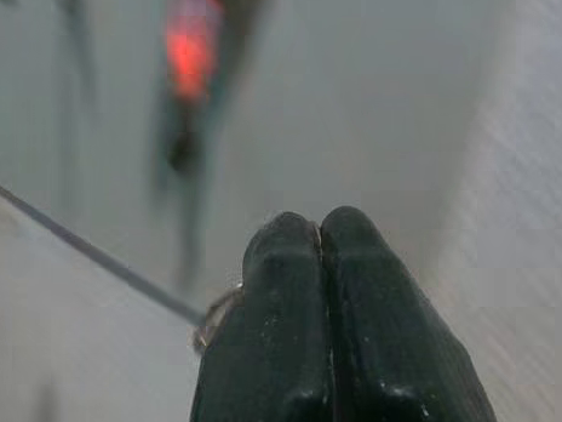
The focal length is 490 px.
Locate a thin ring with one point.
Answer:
[212, 318]

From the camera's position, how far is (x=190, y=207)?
5.82 inches

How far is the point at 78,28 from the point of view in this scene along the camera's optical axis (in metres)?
0.153

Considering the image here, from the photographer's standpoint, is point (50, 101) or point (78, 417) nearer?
point (50, 101)

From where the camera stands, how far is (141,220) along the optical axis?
166 mm

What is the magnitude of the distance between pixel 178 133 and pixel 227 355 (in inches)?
3.56

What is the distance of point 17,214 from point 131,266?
82 mm

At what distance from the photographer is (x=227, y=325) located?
0.216 ft

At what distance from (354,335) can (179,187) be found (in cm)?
9.7

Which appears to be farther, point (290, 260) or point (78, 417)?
point (78, 417)

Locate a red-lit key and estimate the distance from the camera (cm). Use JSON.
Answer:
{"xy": [190, 51], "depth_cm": 12.6}

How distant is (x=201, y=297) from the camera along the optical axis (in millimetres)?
160

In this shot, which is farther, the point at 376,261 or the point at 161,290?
the point at 161,290

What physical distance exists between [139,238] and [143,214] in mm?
11

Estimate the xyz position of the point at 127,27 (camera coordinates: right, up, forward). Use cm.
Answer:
(-4.3, 5.2, 13.8)

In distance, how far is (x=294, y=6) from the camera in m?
0.107

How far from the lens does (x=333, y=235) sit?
0.089m

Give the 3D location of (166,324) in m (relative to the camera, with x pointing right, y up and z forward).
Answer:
(-0.041, -0.041, 0.179)

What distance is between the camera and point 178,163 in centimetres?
14.4
